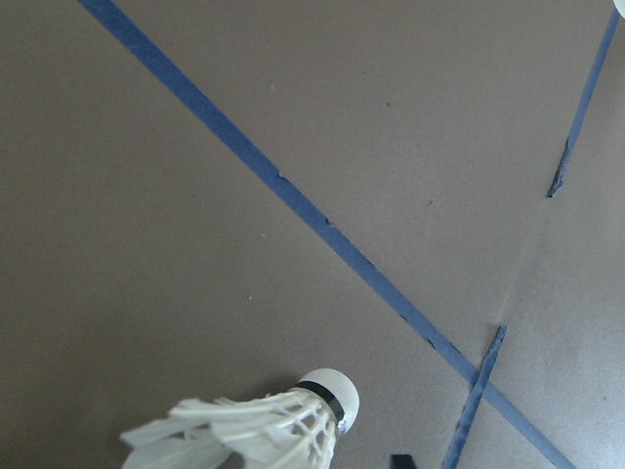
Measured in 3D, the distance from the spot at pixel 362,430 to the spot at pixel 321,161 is 0.150m.
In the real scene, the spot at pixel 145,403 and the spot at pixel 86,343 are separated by 0.035m, point to point.
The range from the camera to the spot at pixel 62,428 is 0.174m.
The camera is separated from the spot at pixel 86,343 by 0.180m.
